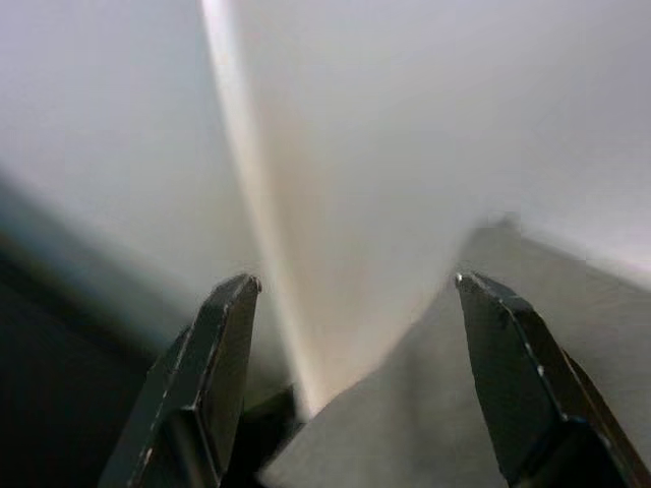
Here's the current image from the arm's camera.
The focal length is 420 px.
Range to the surface at [526, 356]? No need to be exact.
=> 3 inches
Range to the surface at [565, 377]? No need to be exact.
=> 3 inches
I want to know how far the surface at [172, 459] is from the camera. No need to be exact.
=> 3 inches
What's the distance to the surface at [528, 435] from the camera position? No need to be exact.
=> 3 inches
